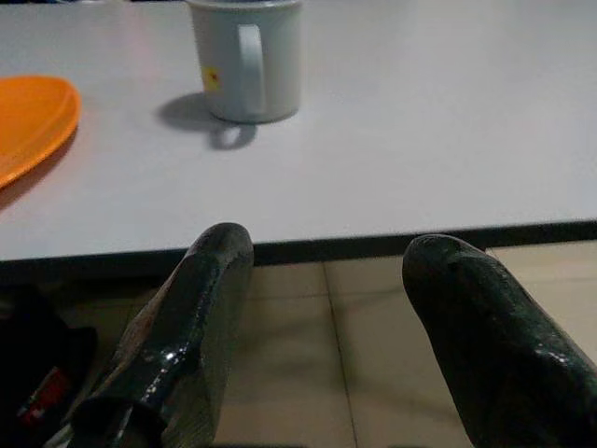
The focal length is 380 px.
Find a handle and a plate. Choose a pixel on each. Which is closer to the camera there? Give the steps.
Handle: at (249, 35), depth ≈ 24.9 cm
Plate: at (40, 106), depth ≈ 30.1 cm
Compare the depths: 24.9 < 30.1
Answer: handle
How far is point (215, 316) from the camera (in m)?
0.066
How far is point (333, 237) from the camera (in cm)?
19.6
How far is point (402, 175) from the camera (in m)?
0.233
